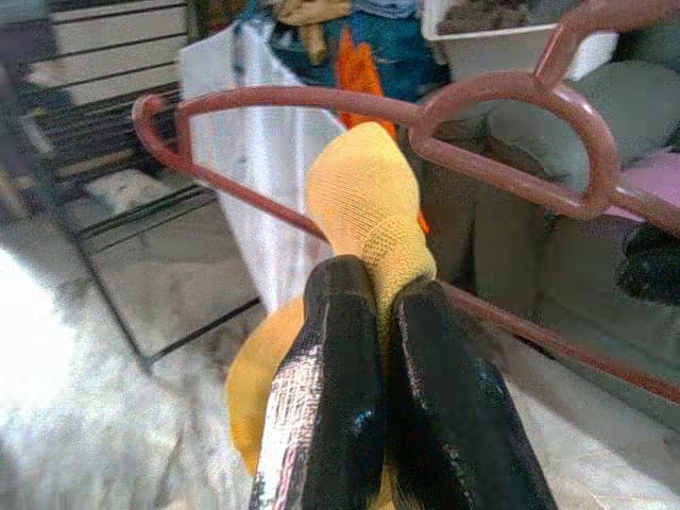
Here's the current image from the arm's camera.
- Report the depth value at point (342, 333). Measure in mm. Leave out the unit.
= 66
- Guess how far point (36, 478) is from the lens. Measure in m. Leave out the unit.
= 0.854
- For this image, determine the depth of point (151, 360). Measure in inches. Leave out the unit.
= 41.3
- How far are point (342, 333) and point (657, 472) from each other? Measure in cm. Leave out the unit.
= 99.2
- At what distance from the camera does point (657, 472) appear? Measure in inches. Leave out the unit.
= 30.8
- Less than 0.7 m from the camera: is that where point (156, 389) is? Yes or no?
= no
